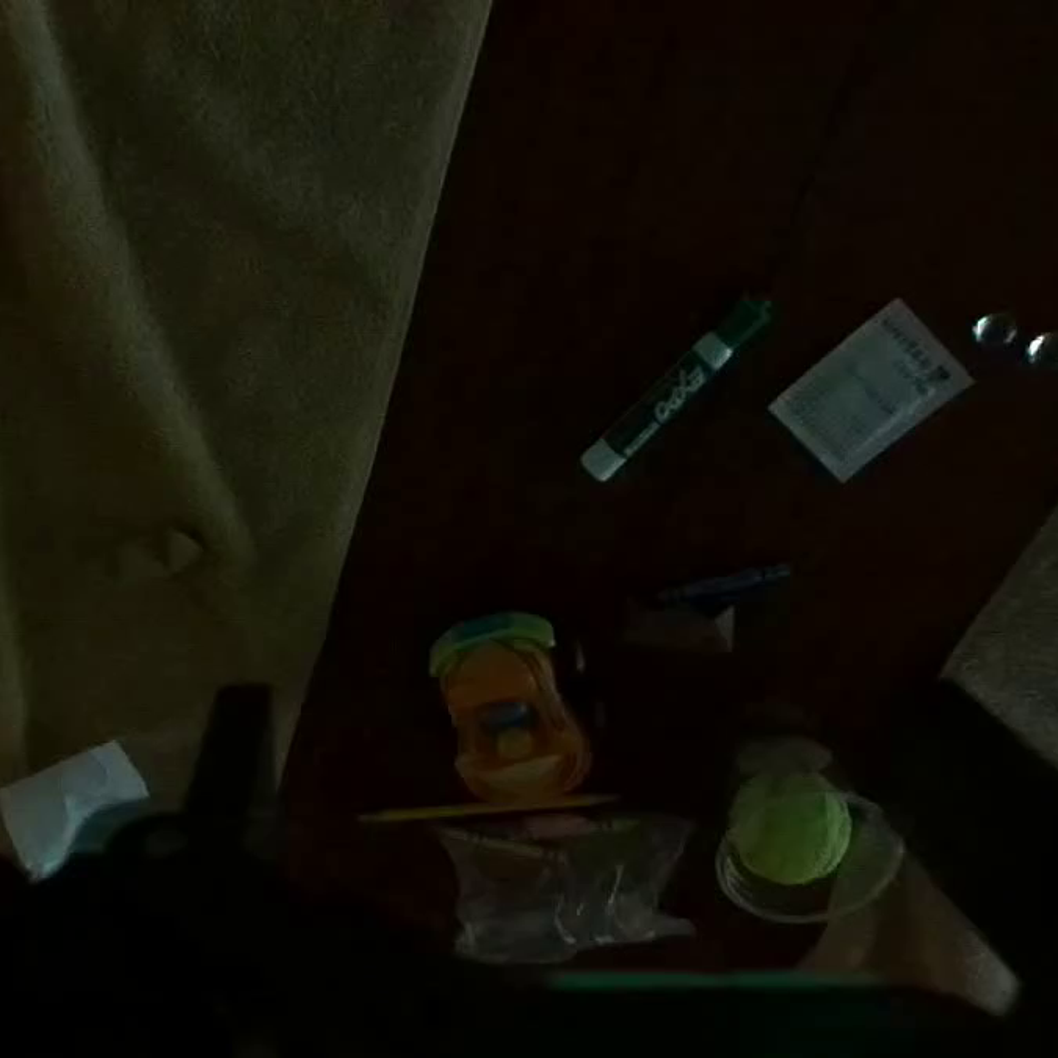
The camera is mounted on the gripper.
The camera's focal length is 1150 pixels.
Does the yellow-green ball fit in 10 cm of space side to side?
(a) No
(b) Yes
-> (b) Yes
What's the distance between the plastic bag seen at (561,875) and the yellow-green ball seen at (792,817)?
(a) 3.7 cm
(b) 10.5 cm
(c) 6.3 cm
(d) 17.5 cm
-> (d) 17.5 cm
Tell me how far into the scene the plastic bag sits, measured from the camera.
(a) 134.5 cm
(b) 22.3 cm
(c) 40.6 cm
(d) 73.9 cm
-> (d) 73.9 cm
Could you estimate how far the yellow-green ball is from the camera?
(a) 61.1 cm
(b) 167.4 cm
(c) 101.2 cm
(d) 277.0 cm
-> (a) 61.1 cm
